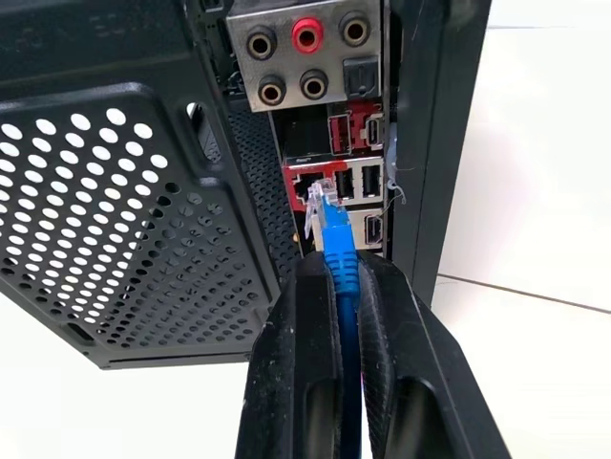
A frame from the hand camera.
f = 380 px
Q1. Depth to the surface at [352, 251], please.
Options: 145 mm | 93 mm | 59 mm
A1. 93 mm

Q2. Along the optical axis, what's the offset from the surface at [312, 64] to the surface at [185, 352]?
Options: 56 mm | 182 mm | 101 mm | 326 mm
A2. 101 mm

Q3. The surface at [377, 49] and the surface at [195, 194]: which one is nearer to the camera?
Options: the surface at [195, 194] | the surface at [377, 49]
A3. the surface at [377, 49]

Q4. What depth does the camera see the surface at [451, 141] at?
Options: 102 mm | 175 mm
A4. 102 mm

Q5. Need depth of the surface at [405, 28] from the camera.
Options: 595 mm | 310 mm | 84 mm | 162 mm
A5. 84 mm

